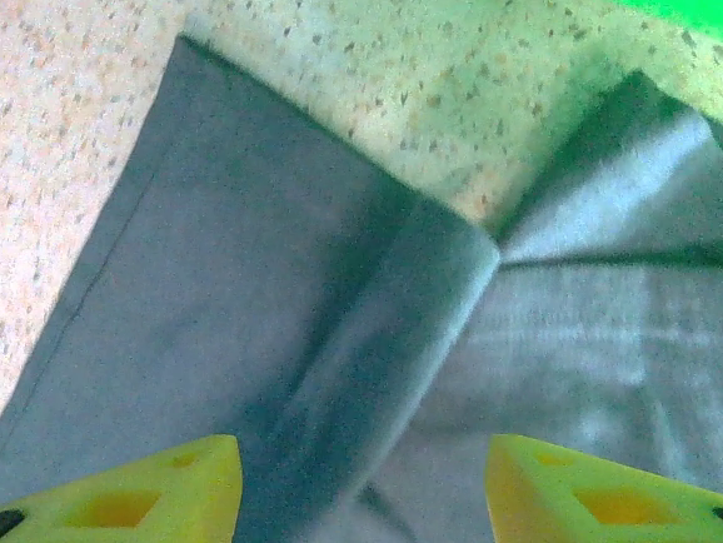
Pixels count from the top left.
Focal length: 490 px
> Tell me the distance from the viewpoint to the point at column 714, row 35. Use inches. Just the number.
5.1
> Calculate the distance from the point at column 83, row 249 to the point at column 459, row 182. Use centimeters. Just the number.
13.6
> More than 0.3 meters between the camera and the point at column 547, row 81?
no
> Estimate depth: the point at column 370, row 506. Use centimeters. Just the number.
16.9
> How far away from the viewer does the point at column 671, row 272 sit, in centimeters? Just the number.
14.0
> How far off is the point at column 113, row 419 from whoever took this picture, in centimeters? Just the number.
18.5
